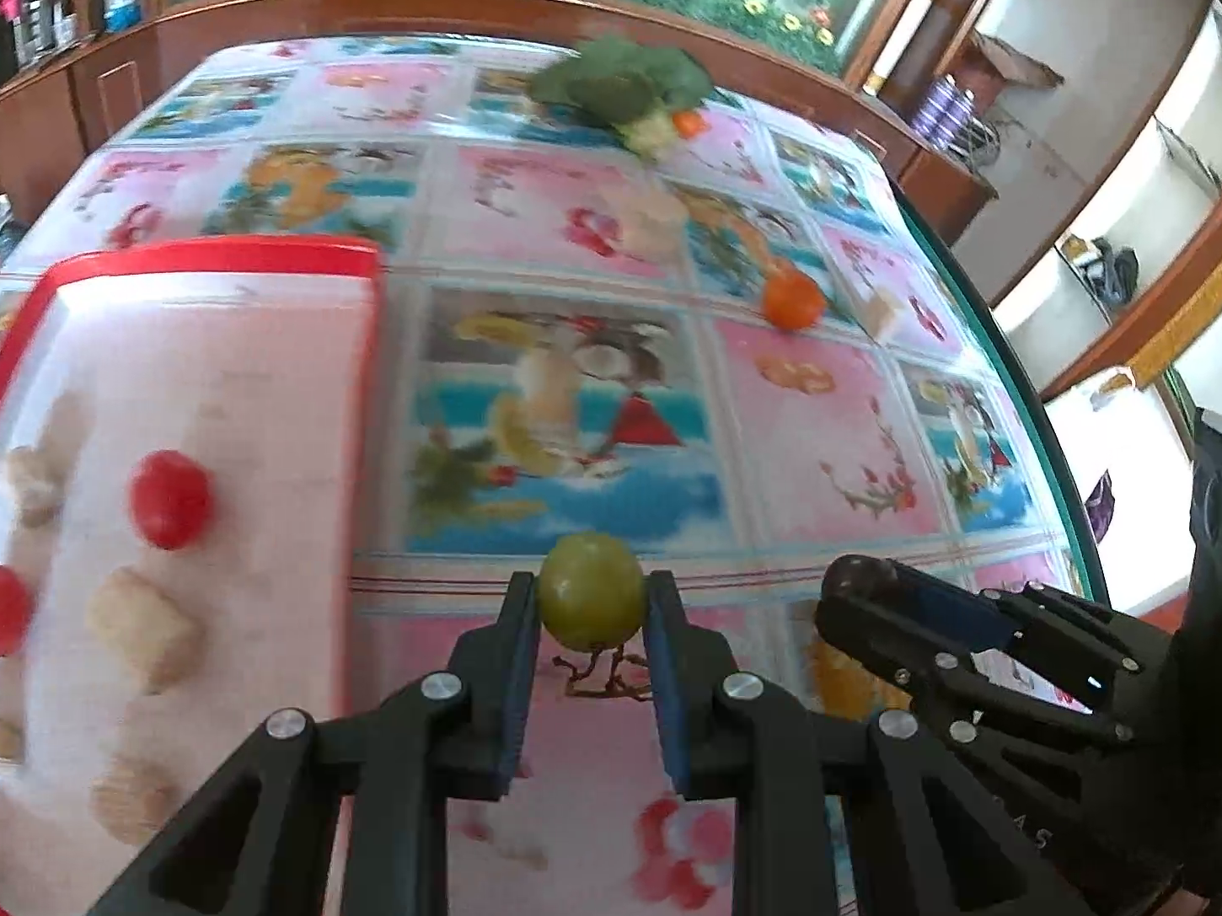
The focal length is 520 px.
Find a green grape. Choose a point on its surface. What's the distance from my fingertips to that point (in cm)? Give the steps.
Where the fingertips would meet: at (588, 588), depth ~ 13.1 cm
Green grape: at (591, 591), depth ~ 10.8 cm
Forward = object depth - fingertip depth = 10.8 - 13.1 = -2.3 cm
Right of the fingertips ~ 0.1 cm
Down from the fingertips ~ -0.5 cm
Straight-line distance = sqrt(forward**2 + right**2 + down**2) = sqrt((-2.3)**2 + 0.1**2 + (-0.5)**2) = 2.4 cm
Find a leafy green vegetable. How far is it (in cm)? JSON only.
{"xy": [620, 80], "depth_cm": 30.3}
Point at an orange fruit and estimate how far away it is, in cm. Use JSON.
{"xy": [794, 299], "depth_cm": 25.4}
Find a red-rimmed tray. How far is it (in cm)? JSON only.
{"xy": [174, 258], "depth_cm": 16.6}
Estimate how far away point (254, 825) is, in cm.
4.3
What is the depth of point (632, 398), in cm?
22.0
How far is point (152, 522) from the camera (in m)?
0.118
